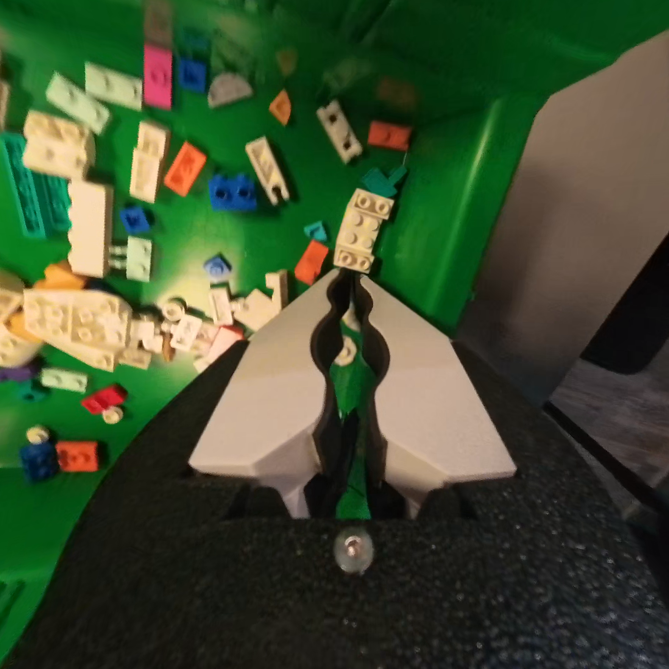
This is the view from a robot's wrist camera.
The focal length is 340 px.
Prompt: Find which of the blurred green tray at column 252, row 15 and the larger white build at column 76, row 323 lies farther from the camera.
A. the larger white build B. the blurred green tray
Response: A

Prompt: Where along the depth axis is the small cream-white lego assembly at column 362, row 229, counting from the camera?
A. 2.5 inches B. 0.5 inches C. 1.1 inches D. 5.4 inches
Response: D

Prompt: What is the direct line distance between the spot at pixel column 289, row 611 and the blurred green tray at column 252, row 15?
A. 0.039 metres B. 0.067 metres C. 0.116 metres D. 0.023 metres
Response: C

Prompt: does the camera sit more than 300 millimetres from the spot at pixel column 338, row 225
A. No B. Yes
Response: A

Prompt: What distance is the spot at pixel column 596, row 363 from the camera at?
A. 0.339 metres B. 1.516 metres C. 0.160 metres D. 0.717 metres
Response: A

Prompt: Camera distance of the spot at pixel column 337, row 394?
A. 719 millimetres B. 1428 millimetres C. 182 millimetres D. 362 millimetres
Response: C

